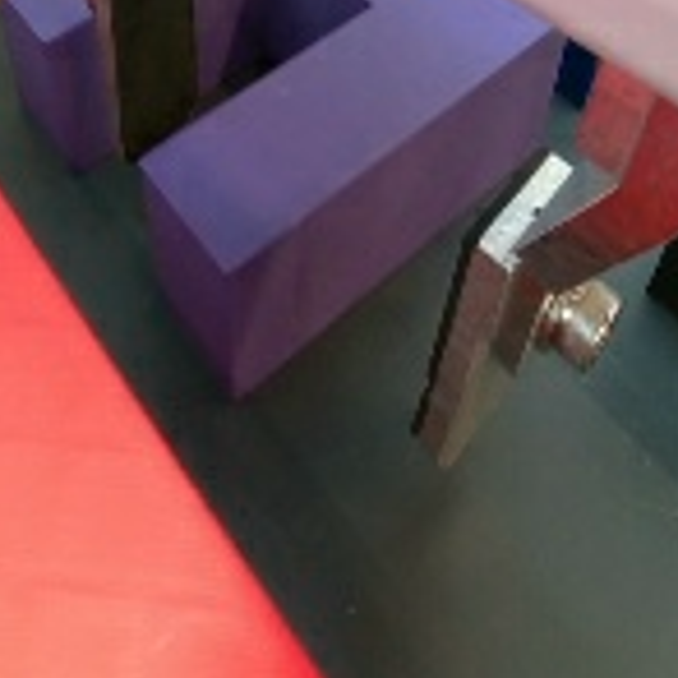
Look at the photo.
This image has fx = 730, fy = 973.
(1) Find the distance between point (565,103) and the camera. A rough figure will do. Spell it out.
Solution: twenty-one centimetres
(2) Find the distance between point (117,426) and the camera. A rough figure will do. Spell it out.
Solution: eight centimetres
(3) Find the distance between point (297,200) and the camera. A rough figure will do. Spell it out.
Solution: fourteen centimetres
